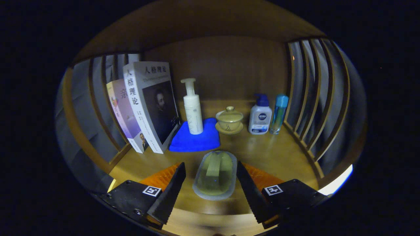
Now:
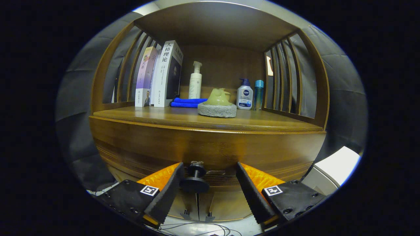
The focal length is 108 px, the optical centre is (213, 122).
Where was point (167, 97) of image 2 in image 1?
[163, 140]
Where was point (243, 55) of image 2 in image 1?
[257, 47]
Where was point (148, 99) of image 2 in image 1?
[145, 142]
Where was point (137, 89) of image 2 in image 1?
[128, 138]
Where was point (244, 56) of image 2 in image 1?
[259, 49]
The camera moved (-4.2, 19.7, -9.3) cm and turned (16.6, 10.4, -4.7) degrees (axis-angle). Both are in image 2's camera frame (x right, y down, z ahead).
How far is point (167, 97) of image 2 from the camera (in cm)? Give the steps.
In image 1: (163, 140)
Lens distortion: too large to triangulate
Estimated depth: about 30.1 cm
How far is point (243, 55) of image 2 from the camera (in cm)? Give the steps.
In image 1: (257, 47)
Lens distortion: too large to triangulate
Estimated depth: about 41.5 cm
